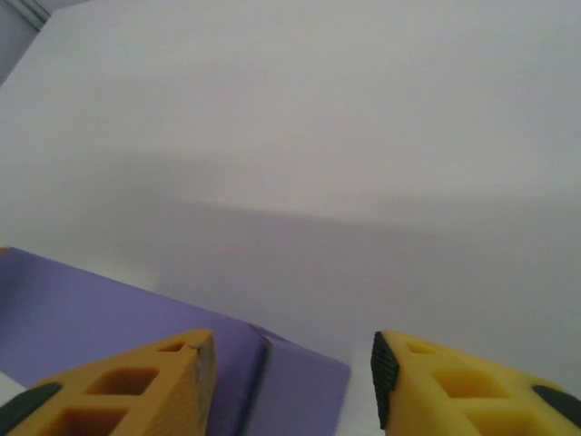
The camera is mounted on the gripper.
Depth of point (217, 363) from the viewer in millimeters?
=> 99 mm.
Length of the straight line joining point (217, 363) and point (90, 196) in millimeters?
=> 305 mm.
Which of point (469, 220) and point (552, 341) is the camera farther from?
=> Point (469, 220).
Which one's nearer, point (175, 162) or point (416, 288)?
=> Point (416, 288).
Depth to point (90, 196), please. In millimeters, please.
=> 341 mm.
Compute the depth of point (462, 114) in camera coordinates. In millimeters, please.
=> 231 mm.
